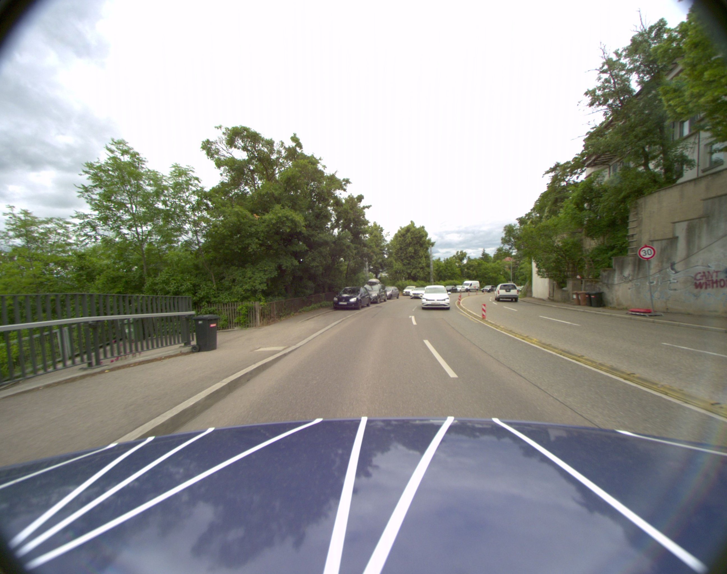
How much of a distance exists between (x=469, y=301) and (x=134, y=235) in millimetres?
25612

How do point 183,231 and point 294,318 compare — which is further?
point 294,318

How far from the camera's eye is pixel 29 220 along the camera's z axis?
8.88 meters

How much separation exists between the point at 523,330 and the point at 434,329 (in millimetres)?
3182

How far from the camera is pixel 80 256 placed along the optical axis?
10.8 meters

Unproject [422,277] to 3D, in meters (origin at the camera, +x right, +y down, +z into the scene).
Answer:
(11.82, -2.46, 52.36)

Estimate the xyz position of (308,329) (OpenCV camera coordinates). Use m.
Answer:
(-2.22, 1.56, 9.97)

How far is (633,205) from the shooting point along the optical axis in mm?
14418

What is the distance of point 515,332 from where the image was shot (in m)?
9.08

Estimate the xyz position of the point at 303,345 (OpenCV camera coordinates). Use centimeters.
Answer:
(-176, 160, 730)

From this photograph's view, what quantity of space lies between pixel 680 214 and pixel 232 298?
21.0 meters

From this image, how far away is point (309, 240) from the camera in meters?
13.7

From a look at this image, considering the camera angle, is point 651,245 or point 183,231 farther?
point 651,245

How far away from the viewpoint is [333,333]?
935 centimetres

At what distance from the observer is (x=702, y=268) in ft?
32.0

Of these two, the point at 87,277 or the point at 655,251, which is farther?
the point at 655,251

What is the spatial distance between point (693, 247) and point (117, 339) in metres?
18.5

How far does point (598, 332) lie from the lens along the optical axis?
29.2 feet

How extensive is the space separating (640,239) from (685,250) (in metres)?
5.11

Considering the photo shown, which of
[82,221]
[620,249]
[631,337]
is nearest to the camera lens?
[631,337]

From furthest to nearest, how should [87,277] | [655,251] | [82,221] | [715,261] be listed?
[655,251]
[87,277]
[715,261]
[82,221]

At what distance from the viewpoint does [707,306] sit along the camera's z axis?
9.61 m

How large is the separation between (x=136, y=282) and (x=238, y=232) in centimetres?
464
